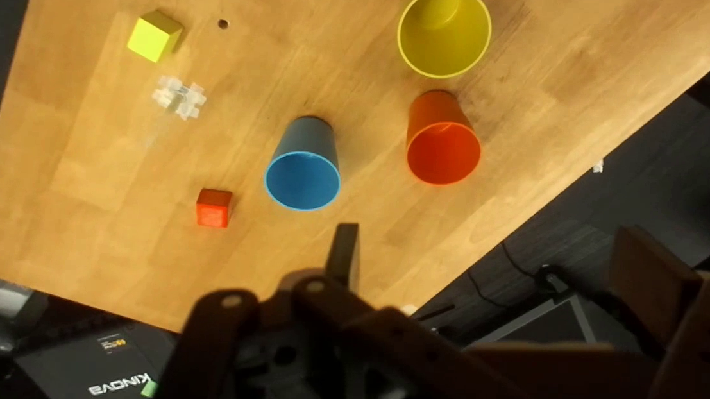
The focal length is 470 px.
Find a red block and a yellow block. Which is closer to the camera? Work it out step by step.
Red block: pixel (213, 206), depth ≈ 56.4 cm
Yellow block: pixel (154, 35), depth ≈ 42.8 cm
Depths: 42.8 < 56.4
Answer: yellow block
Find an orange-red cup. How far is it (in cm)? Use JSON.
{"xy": [443, 152], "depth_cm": 51.1}
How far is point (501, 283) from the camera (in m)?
1.809
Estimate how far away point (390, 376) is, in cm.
8.4
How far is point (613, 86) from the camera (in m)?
0.518
